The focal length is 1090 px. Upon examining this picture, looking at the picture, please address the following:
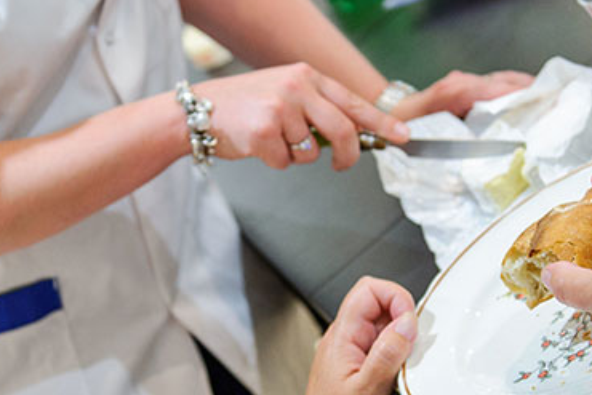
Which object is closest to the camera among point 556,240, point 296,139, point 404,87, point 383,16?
point 556,240

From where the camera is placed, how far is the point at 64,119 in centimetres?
120

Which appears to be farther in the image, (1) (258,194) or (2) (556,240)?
(1) (258,194)

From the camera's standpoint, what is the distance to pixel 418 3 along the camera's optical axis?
1.67 m

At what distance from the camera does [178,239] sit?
131cm

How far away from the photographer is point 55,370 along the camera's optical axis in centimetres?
122

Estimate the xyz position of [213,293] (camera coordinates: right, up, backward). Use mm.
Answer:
(-101, -117, -1317)

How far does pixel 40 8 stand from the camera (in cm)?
114

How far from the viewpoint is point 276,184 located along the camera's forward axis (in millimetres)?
1471

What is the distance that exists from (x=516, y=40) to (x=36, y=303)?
0.67 metres

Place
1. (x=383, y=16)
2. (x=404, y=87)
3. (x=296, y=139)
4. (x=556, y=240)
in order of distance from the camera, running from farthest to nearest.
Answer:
(x=383, y=16) > (x=404, y=87) > (x=296, y=139) > (x=556, y=240)

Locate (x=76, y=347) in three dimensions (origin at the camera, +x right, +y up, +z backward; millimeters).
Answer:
(-253, -173, -1231)

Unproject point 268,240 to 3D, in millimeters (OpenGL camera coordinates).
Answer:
(-36, -54, -1358)

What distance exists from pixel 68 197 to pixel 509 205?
0.44m

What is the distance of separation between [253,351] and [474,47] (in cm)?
48

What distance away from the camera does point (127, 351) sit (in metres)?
1.26

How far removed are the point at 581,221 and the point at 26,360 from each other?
2.12 ft

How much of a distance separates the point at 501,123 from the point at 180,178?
400 mm

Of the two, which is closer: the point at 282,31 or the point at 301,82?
the point at 301,82

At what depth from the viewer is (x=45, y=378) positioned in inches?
48.1

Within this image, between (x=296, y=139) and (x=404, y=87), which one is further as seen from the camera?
(x=404, y=87)

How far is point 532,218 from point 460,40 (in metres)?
0.51

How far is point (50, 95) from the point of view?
120cm
